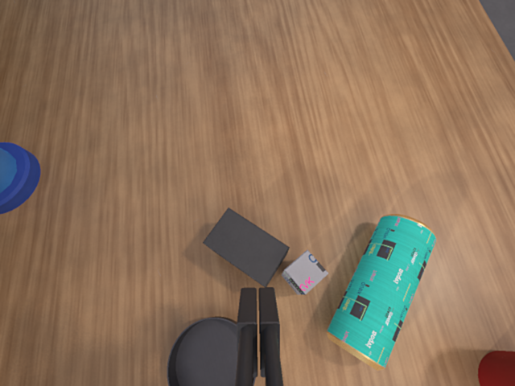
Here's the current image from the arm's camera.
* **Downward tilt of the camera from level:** 70 deg
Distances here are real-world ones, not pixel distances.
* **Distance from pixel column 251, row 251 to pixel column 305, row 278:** 5.3 centimetres
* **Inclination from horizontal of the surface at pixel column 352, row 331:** 30 deg
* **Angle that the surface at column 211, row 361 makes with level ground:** 0 deg
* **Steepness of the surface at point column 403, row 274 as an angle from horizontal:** 9 deg
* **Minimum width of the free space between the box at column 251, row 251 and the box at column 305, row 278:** 0.6 centimetres
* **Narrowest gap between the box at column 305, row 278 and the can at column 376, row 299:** 2.8 centimetres
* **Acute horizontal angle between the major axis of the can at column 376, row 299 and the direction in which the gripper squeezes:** 58 deg
